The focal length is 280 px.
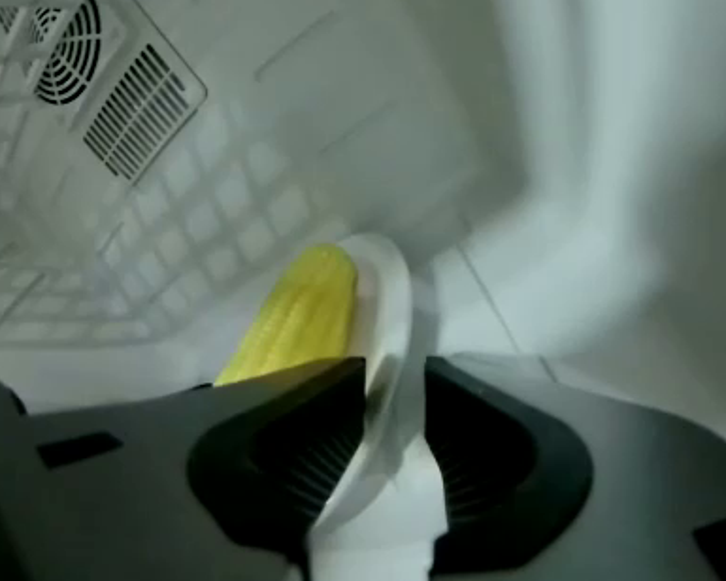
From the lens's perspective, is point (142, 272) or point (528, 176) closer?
point (528, 176)

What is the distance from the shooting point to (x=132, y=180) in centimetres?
16.3

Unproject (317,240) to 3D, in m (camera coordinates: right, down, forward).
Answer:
(-0.032, -0.035, 0.199)

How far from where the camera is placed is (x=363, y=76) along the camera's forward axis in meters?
0.125

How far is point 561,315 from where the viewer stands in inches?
3.81

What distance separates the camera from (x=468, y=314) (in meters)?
0.128

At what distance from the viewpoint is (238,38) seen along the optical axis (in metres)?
0.110

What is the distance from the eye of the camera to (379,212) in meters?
0.182

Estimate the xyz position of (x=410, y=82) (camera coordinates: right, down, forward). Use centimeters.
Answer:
(2.4, -11.2, 12.5)

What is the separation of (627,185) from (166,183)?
0.798ft

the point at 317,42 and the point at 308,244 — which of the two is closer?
the point at 317,42

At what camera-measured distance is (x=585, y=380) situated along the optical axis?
0.263ft

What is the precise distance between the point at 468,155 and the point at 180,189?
191 mm

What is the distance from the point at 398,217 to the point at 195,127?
0.465 feet

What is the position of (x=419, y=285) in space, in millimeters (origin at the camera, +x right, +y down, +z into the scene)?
(32, -2, 159)

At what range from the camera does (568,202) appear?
0.100 m

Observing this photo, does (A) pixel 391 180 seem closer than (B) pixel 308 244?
Yes

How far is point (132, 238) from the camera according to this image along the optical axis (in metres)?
0.193

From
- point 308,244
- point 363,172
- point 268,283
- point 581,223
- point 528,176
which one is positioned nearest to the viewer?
point 581,223

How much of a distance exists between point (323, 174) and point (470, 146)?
92 mm

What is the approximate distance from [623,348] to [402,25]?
173 millimetres

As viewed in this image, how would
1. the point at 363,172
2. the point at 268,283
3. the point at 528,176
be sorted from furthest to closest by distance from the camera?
the point at 268,283 → the point at 363,172 → the point at 528,176

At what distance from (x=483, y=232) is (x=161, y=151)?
207 millimetres
